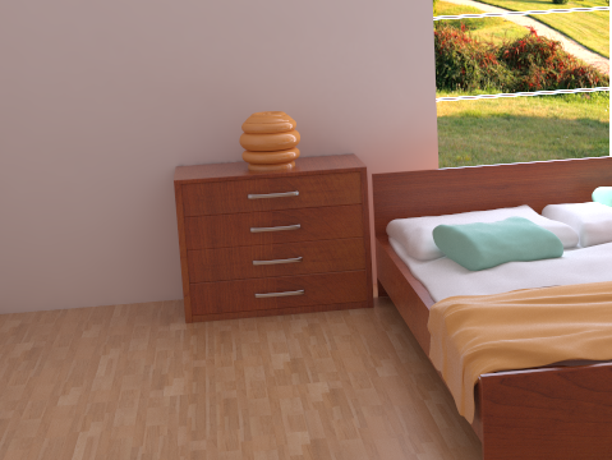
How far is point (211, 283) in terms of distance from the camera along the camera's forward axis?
4.84 meters

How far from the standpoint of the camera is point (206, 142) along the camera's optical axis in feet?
16.8

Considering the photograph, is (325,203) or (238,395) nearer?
(238,395)

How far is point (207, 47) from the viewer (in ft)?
16.5

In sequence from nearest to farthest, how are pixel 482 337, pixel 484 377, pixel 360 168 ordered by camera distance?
1. pixel 484 377
2. pixel 482 337
3. pixel 360 168

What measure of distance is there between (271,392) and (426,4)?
6.77 feet

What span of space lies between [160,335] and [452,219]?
4.31ft

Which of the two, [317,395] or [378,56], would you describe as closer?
[317,395]

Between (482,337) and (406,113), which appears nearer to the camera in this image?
(482,337)

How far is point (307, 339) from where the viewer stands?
4.53m

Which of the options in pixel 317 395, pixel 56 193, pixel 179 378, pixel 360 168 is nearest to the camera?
pixel 317 395

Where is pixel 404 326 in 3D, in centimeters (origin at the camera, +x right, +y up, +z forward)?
(40, -39, 462)

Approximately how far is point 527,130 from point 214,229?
3.24 meters

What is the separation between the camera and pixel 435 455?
10.9 ft

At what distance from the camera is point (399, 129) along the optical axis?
5.19m

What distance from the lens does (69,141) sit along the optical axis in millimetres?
5068

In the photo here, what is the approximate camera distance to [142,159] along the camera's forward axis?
16.8 ft

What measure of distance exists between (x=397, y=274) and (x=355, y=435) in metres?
1.06

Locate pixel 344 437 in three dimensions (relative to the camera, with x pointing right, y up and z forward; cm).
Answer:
(12, -64, 350)

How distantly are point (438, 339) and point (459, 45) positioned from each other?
3936 millimetres

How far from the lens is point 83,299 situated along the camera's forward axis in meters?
5.22

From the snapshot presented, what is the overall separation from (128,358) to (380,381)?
1.05 m

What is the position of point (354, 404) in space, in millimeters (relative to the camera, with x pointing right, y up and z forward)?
(163, -582, 3780)
